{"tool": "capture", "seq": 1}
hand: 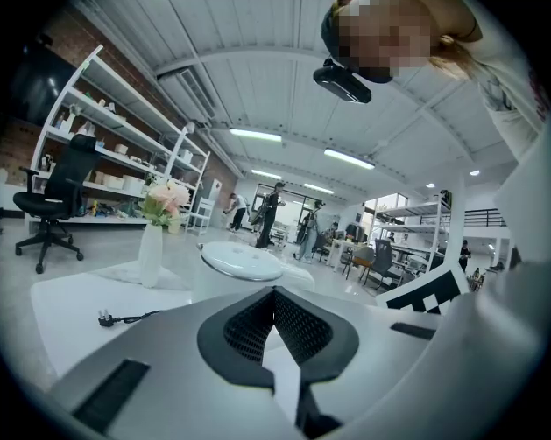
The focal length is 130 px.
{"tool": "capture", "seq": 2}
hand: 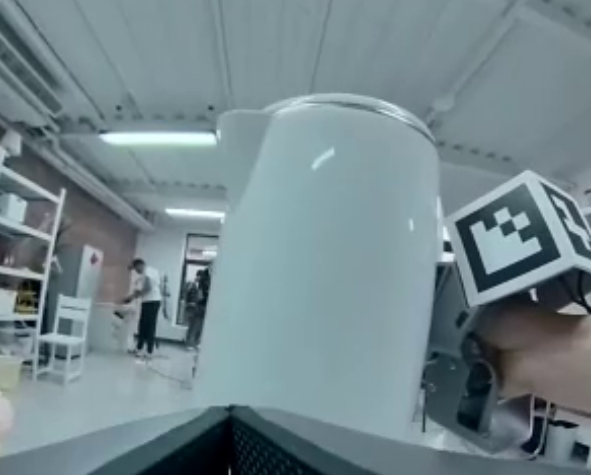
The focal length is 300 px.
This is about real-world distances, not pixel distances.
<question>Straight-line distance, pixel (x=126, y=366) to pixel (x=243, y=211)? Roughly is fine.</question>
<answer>about 4.4 metres</answer>
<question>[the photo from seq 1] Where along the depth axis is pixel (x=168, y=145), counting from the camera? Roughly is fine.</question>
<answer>about 2.3 metres</answer>
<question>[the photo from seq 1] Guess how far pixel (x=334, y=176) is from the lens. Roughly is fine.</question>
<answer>about 4.5 metres</answer>
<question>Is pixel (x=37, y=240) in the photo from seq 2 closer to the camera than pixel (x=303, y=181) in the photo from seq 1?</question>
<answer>yes</answer>
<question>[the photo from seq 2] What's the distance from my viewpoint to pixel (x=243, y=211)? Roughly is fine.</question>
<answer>about 0.2 metres</answer>
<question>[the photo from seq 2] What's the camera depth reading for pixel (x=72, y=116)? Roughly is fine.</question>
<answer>about 2.9 metres</answer>
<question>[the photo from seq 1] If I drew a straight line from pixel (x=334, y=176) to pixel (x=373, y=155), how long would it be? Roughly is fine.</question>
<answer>about 1.9 metres</answer>
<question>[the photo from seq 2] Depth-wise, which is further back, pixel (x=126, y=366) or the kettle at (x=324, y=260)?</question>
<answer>pixel (x=126, y=366)</answer>
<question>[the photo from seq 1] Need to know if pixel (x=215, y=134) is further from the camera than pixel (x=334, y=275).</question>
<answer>yes</answer>
